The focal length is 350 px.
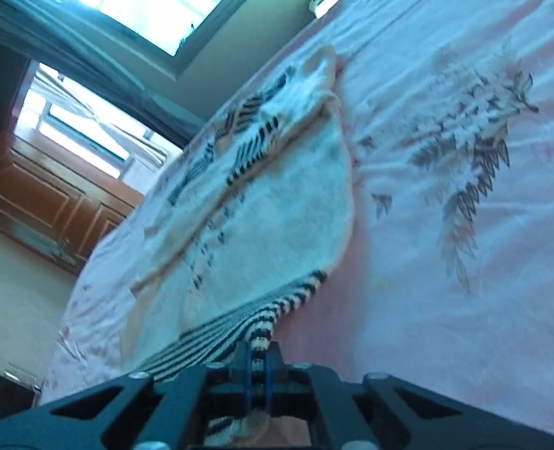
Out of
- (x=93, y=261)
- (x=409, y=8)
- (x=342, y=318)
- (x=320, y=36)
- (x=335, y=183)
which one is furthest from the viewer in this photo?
(x=93, y=261)

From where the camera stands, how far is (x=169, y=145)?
13.494 feet

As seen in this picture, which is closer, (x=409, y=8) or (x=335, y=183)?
(x=335, y=183)

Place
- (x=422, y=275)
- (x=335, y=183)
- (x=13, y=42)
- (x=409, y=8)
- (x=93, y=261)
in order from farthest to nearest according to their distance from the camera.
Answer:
(x=13, y=42)
(x=93, y=261)
(x=409, y=8)
(x=335, y=183)
(x=422, y=275)

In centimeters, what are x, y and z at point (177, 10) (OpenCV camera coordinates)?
(-61.5, -142.6, 192.7)

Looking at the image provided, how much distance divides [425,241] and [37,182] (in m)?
2.853

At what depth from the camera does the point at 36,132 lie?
2444mm

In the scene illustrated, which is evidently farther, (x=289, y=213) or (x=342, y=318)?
(x=289, y=213)

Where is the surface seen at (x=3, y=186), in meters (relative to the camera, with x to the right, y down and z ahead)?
(-2.011, -0.357, 2.023)

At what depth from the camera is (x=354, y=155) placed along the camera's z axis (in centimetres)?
29.1

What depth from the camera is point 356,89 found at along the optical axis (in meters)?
0.349

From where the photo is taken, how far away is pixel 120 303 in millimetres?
614

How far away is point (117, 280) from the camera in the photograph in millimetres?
732

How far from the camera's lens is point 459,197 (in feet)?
0.612

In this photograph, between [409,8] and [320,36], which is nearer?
[409,8]

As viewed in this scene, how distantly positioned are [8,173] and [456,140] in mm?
2886

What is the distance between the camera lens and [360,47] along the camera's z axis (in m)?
0.400

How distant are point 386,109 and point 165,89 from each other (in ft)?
7.122

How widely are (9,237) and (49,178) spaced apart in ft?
1.917

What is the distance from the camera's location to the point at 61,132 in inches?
155.29

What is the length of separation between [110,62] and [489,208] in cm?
233.0

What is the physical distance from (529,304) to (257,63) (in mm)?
2194

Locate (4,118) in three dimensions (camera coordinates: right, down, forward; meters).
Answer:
(-2.179, -0.958, 2.126)
